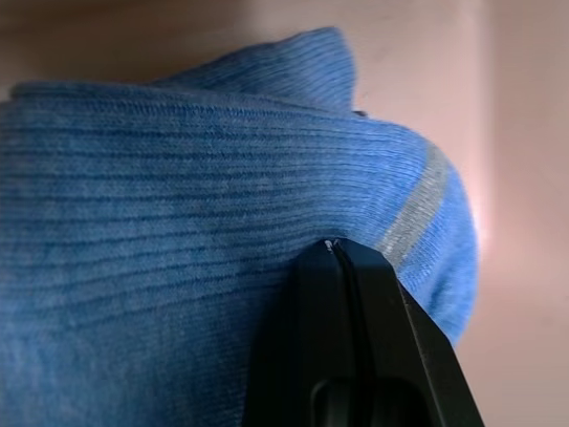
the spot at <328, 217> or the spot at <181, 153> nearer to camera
the spot at <181, 153>

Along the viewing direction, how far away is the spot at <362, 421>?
6.0 cm

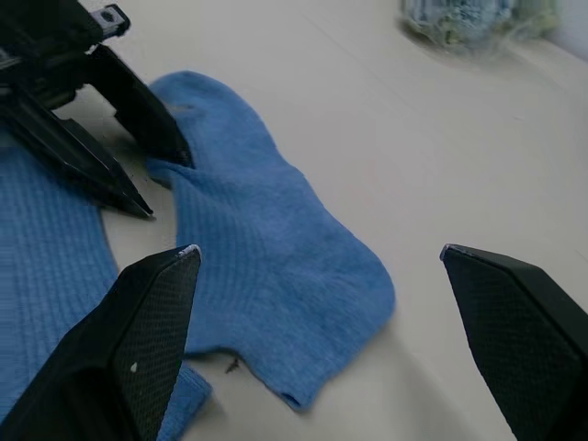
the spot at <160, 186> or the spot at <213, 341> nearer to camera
the spot at <213, 341>

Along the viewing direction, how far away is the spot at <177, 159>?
19.4 cm

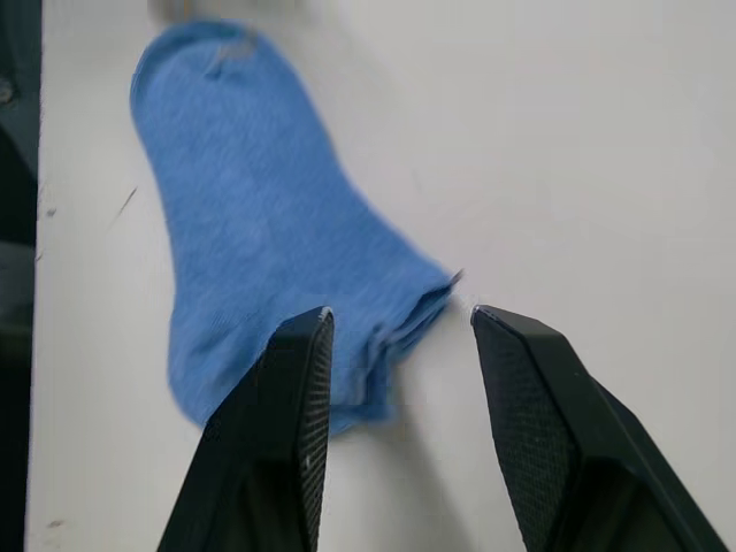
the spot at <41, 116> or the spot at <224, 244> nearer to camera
the spot at <224, 244>

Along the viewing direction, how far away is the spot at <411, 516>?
13.5 cm

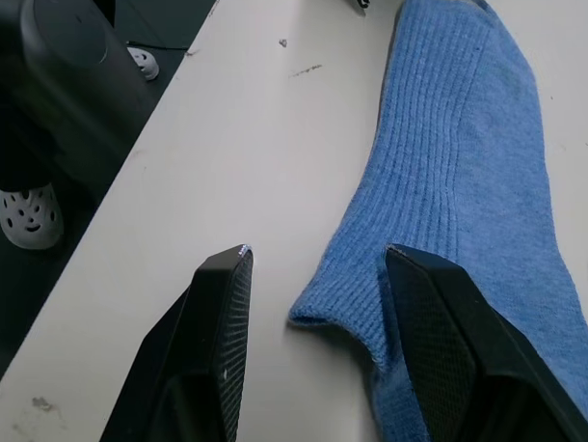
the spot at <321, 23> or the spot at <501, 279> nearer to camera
the spot at <501, 279>

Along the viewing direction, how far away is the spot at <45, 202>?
63.0 cm

